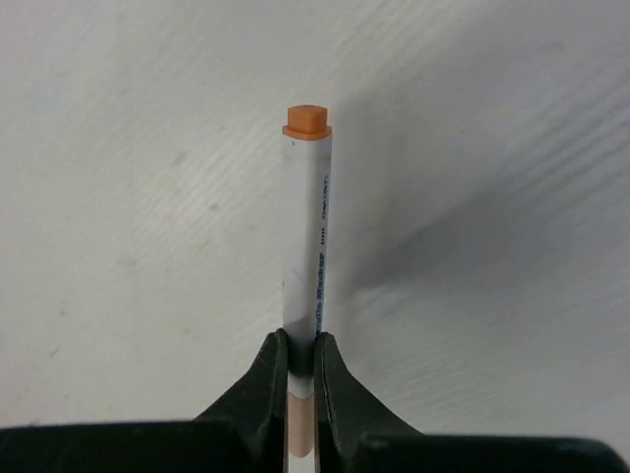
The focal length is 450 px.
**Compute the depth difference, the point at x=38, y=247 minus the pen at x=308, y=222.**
about 93 millimetres

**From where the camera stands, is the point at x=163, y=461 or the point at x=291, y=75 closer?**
the point at x=163, y=461

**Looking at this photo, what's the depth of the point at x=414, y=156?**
about 141 millimetres

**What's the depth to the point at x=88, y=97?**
about 168 millimetres

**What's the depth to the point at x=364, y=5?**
about 128 millimetres

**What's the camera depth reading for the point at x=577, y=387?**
about 155 millimetres

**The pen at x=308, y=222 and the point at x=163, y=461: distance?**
about 84 millimetres

